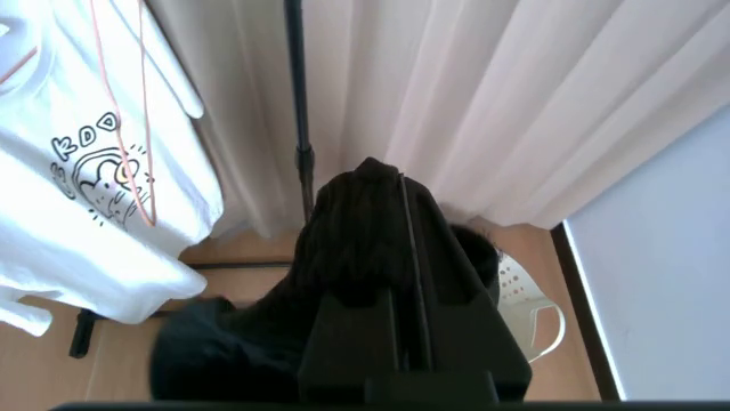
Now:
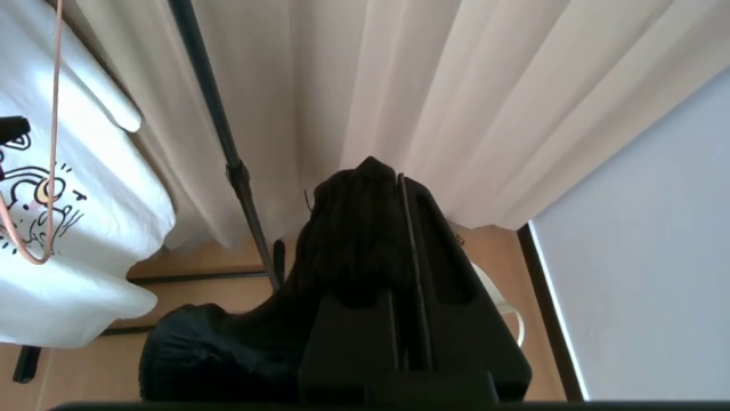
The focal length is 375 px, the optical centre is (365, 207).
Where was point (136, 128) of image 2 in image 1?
[199, 115]
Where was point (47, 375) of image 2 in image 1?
[99, 351]
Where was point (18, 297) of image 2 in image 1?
[97, 268]
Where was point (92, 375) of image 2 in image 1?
[140, 354]
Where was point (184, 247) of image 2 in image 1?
[225, 236]
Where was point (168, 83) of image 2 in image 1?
[233, 74]
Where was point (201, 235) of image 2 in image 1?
[242, 225]
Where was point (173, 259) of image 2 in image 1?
[215, 247]
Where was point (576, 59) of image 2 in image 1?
[628, 54]
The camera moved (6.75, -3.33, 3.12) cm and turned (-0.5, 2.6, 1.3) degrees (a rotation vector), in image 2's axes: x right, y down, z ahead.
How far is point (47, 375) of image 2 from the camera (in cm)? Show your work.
Match in image 1: (99, 351)
Lens distortion: too large to triangulate
Depth by eye ~ 110.3 cm
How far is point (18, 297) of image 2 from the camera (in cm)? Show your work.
Match in image 1: (97, 268)
Lens distortion: too large to triangulate
Depth by eye ~ 61.9 cm
